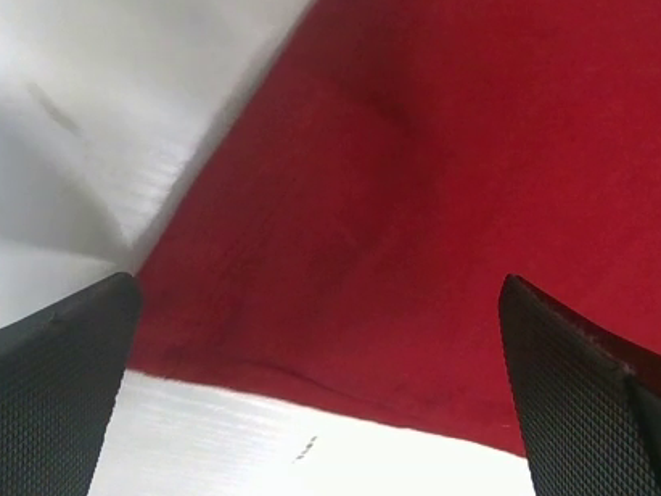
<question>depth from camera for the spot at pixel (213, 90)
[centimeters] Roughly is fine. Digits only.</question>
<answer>14</answer>
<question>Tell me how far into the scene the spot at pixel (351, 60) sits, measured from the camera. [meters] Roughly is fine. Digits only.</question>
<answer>0.15</answer>
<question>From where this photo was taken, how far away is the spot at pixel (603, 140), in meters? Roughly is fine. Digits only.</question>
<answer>0.19</answer>
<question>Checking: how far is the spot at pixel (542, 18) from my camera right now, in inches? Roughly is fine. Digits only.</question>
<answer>6</answer>
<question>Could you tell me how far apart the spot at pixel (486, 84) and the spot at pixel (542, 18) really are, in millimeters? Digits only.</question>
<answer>22</answer>
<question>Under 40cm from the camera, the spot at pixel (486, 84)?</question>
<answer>Yes</answer>
